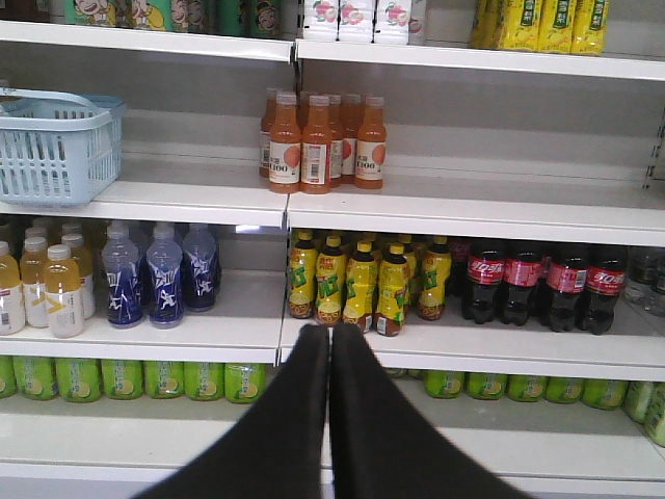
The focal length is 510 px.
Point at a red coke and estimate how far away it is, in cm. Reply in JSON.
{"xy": [483, 267], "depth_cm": 115.3}
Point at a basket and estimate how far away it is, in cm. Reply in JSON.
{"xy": [60, 153], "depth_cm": 85.7}
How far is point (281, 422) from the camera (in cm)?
7.6
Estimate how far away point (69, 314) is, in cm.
102.4
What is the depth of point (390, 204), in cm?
103.8
